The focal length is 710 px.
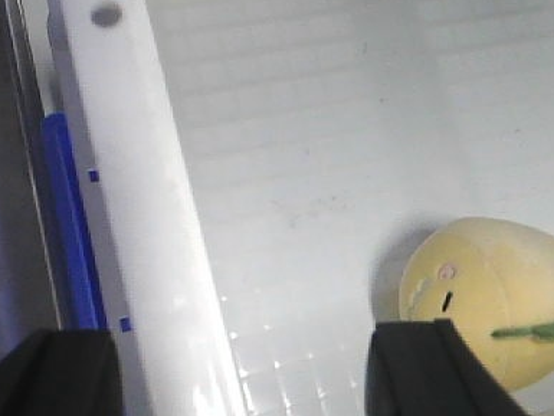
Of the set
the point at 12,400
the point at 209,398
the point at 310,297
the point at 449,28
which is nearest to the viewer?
the point at 12,400

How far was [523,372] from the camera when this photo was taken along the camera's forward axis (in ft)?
0.970

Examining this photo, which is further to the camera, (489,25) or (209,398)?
(489,25)

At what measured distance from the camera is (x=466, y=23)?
0.421 m

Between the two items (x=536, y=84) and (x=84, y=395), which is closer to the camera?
(x=84, y=395)

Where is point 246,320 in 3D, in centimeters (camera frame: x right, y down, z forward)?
(-1.5, 5.4, 33.9)

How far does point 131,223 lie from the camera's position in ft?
0.460

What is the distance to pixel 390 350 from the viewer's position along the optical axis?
0.332 feet

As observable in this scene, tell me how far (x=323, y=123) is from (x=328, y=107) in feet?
0.034

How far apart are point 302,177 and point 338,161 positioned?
2.2cm

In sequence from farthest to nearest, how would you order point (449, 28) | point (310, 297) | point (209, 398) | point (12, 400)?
point (449, 28) → point (310, 297) → point (209, 398) → point (12, 400)

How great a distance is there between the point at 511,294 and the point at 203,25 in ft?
0.688

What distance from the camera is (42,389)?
93mm

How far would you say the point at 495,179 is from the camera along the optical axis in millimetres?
392

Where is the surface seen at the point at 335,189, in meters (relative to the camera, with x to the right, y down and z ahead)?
(0.030, -0.010, 0.371)

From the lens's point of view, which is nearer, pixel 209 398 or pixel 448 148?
pixel 209 398

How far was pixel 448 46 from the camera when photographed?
41.4 centimetres

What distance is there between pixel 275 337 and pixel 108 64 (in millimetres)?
215

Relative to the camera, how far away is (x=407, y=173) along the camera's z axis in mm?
382

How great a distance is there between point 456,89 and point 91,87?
0.299 meters

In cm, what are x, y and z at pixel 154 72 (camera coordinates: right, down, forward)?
(-2.6, -2.9, 15.0)

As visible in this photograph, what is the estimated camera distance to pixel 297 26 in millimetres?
394
